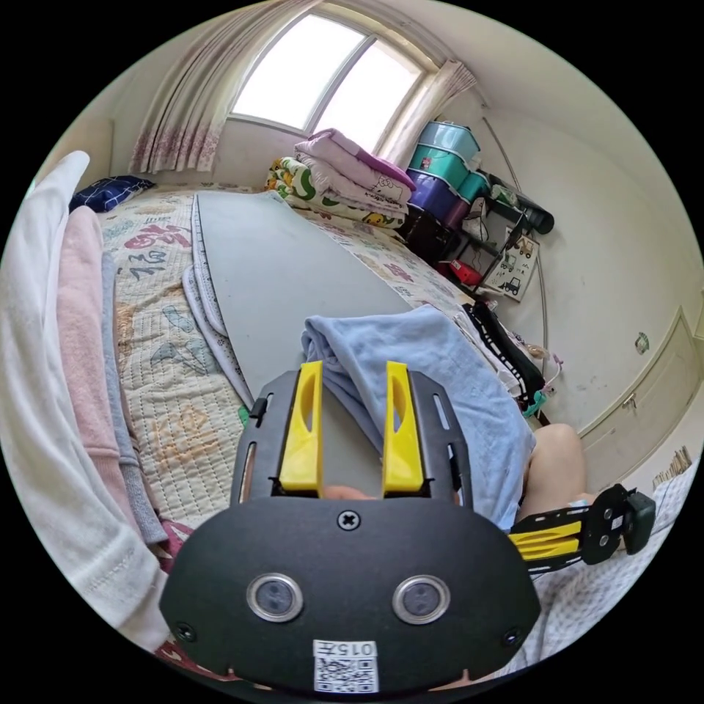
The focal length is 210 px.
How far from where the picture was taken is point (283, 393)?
0.094m

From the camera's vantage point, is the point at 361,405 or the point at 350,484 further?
the point at 361,405

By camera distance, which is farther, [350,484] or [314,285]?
[314,285]

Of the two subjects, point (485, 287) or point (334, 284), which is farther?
point (485, 287)

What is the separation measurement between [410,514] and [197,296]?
1.324ft

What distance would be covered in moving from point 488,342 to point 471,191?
79.83 inches

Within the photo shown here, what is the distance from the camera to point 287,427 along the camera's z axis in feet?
0.258

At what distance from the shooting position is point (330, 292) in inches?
16.73

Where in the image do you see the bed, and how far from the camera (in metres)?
(169, 381), 0.190 metres

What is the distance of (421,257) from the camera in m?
1.959

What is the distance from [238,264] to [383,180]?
4.279ft

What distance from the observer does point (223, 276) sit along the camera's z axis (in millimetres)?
324

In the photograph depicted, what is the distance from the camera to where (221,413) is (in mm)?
200

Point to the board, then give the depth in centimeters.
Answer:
(285,272), 41.5 centimeters

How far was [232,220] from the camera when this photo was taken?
537mm

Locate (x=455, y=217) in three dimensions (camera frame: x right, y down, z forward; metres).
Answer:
(1.075, -1.493, 1.715)

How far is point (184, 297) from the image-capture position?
0.932ft

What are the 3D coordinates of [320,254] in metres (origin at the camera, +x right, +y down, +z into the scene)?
(-0.101, -0.316, 0.569)

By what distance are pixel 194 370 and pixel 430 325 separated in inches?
14.55
